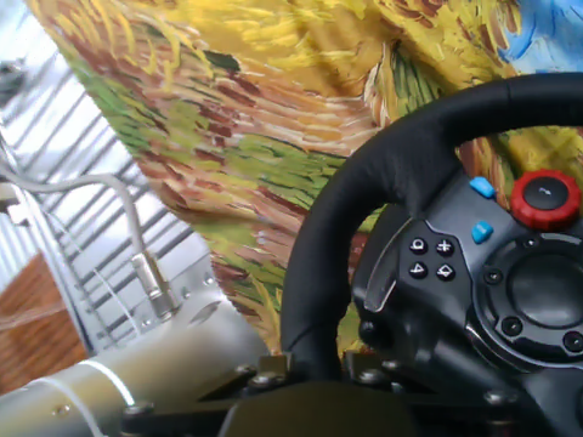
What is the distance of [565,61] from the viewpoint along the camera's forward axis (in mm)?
380

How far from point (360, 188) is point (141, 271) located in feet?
1.419

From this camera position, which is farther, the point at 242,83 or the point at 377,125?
the point at 242,83

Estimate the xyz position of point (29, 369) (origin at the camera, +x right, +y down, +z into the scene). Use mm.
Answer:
(-480, 278, 1054)

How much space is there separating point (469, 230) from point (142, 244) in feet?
1.570

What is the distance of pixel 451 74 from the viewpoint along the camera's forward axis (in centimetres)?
42.6

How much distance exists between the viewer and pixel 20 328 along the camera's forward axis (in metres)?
1.041

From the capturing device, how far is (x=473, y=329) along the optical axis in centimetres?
27.3

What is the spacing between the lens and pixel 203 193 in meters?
0.611

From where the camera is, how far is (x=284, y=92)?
527 millimetres

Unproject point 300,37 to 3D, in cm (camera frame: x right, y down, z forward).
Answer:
(0.9, -16.7, 50.3)

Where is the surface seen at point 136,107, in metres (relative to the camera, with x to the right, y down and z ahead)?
(-0.179, -0.129, 0.652)

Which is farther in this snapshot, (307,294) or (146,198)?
(146,198)

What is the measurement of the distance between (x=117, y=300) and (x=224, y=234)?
239 mm

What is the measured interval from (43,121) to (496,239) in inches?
26.46

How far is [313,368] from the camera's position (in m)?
0.272

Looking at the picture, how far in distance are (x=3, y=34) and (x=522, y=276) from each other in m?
0.785

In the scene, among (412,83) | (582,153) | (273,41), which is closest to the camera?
(582,153)

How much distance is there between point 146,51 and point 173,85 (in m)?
0.054

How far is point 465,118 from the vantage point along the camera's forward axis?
1.057ft

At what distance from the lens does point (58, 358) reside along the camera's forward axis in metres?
0.981

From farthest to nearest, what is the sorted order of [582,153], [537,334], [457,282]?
[582,153]
[457,282]
[537,334]

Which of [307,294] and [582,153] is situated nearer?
[307,294]
